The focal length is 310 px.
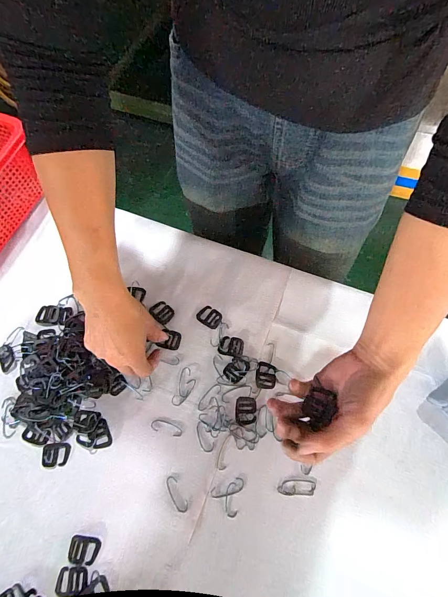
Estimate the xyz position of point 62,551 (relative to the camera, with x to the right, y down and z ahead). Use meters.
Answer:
(-0.175, 0.275, 0.338)

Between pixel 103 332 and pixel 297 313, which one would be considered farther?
pixel 297 313

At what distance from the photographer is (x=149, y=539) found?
339mm

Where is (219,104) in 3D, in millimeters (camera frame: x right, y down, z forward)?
(-5, -213, 341)

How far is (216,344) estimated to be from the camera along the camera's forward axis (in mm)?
417

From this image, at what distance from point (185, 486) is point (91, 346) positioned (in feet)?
0.634

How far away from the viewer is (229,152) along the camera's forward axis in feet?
1.331

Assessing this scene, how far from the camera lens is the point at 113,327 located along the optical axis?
326 mm

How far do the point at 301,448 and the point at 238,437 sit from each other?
0.118m

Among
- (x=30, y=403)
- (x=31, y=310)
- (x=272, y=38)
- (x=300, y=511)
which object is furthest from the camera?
(x=31, y=310)

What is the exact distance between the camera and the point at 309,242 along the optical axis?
468 millimetres

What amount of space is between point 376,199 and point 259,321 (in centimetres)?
22.8

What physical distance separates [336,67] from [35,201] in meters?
0.460

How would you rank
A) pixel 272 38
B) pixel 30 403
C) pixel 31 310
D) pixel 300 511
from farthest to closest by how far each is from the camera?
pixel 31 310 > pixel 30 403 > pixel 300 511 > pixel 272 38

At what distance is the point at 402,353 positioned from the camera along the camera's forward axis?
0.276 meters

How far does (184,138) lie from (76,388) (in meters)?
0.359

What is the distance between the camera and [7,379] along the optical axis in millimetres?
413

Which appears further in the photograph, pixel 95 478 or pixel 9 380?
pixel 9 380

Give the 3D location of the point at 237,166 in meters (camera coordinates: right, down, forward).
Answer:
(0.019, -0.183, 0.430)

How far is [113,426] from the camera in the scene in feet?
1.254

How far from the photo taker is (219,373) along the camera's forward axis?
40.2 cm

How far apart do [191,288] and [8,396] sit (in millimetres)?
276

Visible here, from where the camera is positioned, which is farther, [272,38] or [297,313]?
[297,313]
